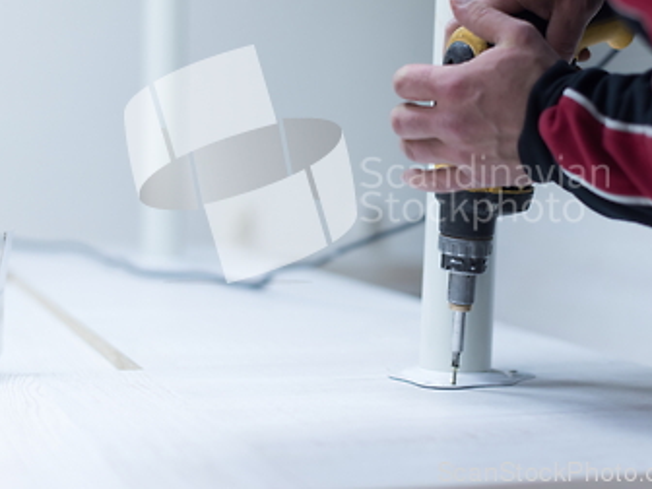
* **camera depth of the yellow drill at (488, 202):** 0.862 meters
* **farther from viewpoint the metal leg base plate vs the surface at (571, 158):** the metal leg base plate
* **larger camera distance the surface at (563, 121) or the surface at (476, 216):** the surface at (476, 216)
